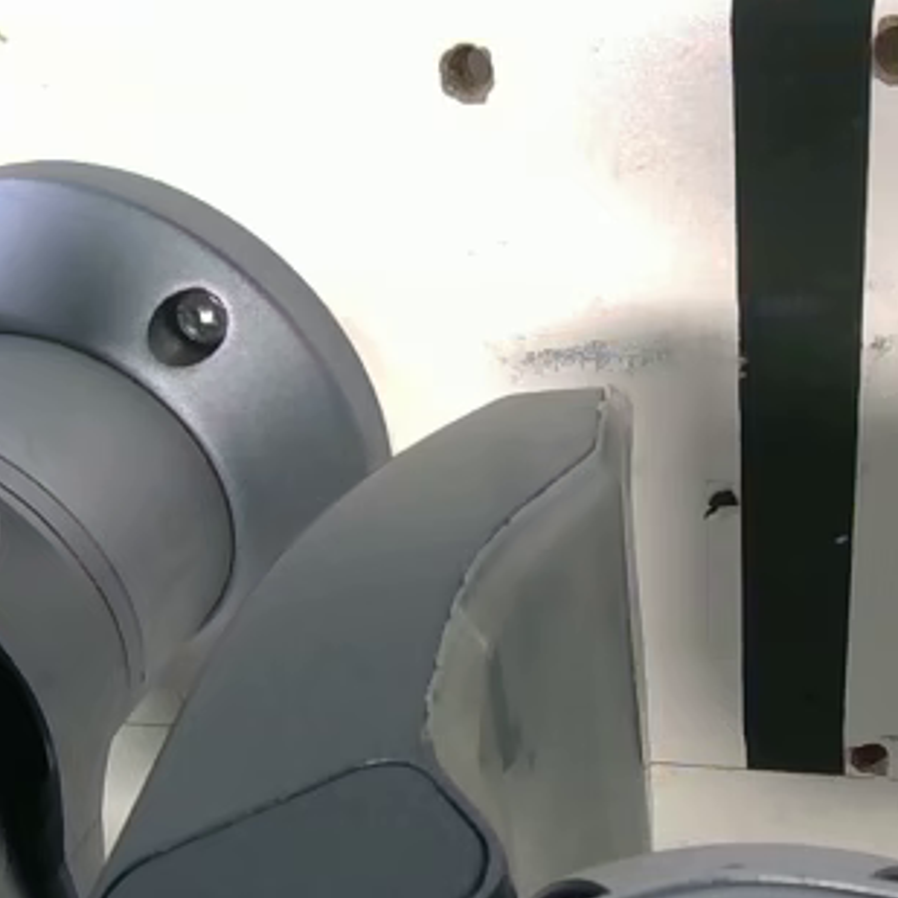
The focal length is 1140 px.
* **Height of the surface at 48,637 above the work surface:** 2.8 inches
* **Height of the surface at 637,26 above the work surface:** 0.0 inches
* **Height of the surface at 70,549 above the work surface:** 2.3 inches
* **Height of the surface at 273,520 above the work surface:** 0.8 inches
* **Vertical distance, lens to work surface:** 6.9 inches
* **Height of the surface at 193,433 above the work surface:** 0.9 inches
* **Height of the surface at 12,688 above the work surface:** 3.2 inches
